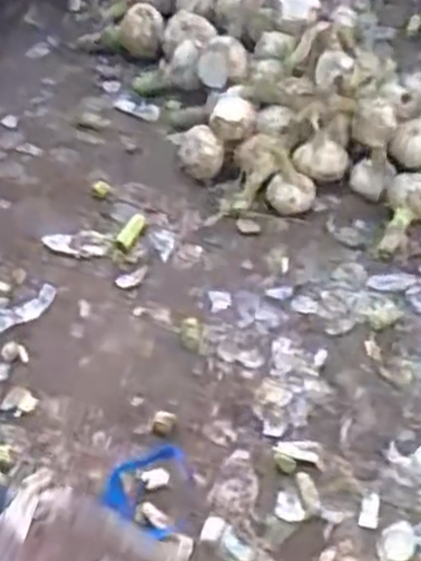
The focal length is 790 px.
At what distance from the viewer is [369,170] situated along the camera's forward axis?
0.851 metres

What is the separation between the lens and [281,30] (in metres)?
1.027

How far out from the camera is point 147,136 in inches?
37.56

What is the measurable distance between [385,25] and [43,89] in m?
0.492

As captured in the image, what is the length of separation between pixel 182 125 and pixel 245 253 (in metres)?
0.219

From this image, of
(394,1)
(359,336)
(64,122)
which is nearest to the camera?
(359,336)

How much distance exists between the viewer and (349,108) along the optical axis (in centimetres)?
86.1

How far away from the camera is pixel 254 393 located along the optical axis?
2.339 feet

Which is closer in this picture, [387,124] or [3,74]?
[387,124]

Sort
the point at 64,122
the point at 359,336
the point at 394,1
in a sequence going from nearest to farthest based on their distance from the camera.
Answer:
the point at 359,336 < the point at 64,122 < the point at 394,1

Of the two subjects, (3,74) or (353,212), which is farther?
(3,74)

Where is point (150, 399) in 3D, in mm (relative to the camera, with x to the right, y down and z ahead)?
(-54, 108, 713)

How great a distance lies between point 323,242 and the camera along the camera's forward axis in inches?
32.96

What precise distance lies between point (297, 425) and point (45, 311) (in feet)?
0.881

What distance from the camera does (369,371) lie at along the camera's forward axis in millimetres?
728

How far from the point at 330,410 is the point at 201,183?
32.6 centimetres

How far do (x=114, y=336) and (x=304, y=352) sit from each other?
0.598 ft

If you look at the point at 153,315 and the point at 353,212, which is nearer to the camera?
the point at 153,315

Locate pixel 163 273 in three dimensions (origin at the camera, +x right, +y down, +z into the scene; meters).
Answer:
(-0.048, -0.007, 0.798)

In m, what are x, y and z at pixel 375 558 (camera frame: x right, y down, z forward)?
(0.129, 0.218, 0.618)

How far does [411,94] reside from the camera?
2.903 feet

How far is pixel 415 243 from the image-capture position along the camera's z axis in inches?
32.15

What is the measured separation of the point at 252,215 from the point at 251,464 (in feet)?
0.953
